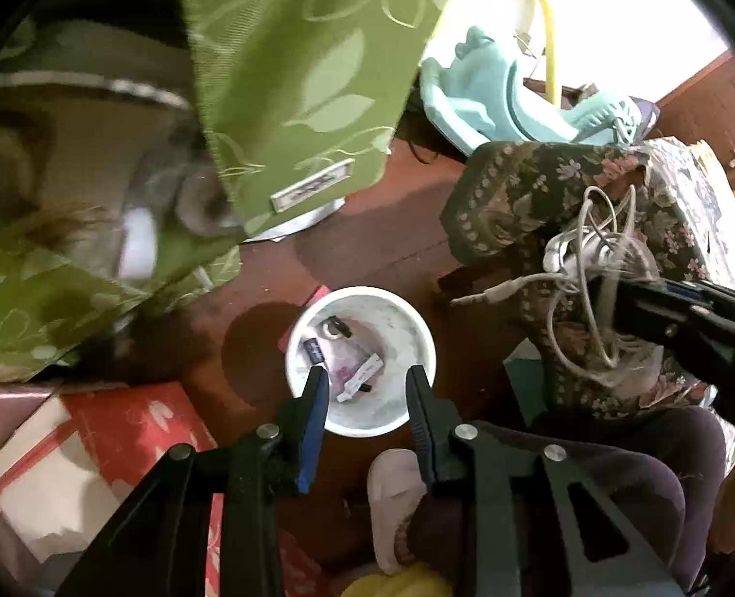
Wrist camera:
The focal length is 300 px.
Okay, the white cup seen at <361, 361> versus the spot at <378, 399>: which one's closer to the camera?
spot at <378, 399>
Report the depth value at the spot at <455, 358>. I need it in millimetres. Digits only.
602
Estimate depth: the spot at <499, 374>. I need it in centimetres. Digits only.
62.2
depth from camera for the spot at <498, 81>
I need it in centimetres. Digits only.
48.3
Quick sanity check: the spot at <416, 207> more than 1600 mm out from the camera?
No
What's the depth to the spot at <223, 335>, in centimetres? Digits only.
49.4
